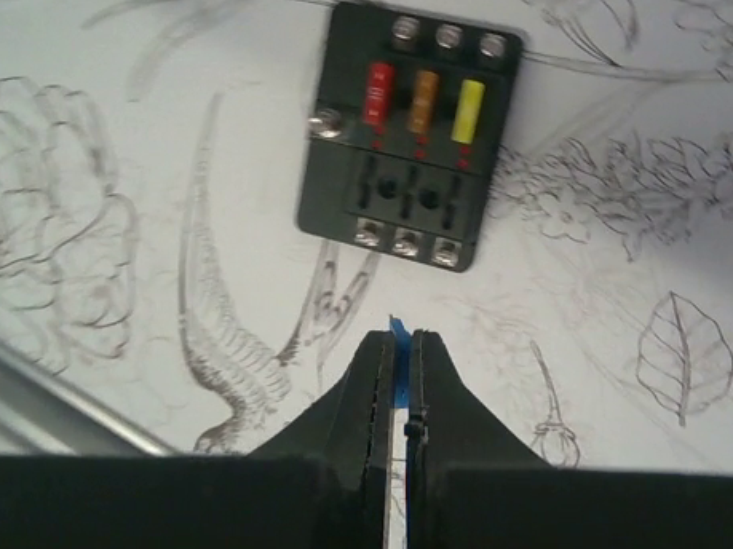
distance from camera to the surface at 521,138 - 22 cm
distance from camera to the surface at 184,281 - 27 cm
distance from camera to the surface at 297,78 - 24 cm
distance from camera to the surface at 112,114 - 26 cm
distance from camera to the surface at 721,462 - 22 cm
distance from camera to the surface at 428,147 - 21 cm
